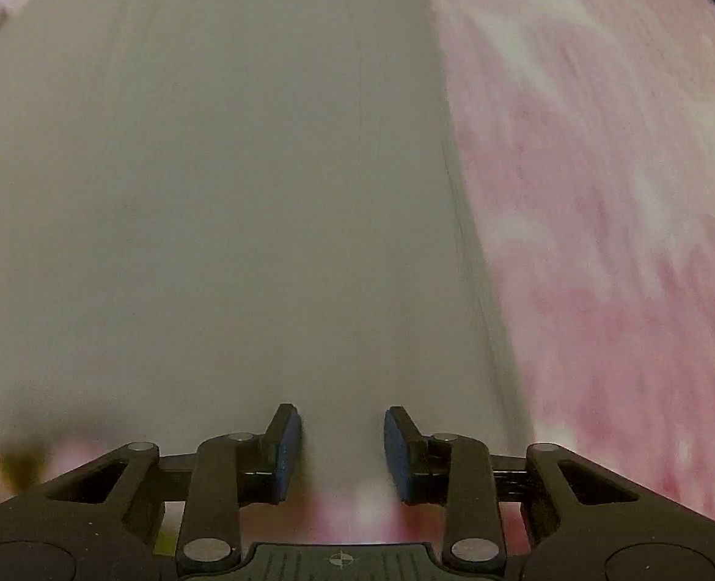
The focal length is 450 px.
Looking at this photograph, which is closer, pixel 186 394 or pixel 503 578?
pixel 503 578

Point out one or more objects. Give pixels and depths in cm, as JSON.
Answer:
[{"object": "pink bedspread", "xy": [646, 221], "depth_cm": 20.2}]

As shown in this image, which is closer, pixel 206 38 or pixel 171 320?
pixel 171 320

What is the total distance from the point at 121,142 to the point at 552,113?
0.231 metres

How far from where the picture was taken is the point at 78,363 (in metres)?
0.162

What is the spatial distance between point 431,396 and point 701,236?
0.184 meters

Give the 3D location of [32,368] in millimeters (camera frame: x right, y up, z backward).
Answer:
(-141, -32, -160)

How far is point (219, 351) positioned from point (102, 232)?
8.4 cm

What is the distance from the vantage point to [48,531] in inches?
1.98

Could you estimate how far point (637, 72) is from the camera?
0.248 m

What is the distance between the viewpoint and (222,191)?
0.194m

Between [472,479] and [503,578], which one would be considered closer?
[503,578]

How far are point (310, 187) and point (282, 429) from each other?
0.116m

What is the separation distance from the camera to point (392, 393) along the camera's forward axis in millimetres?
164

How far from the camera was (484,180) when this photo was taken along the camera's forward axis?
203 mm

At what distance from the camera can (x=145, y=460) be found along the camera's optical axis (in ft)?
0.270

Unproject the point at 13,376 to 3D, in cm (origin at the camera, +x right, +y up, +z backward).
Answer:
(-15.2, -3.7, -15.8)

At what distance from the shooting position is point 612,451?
0.524 feet
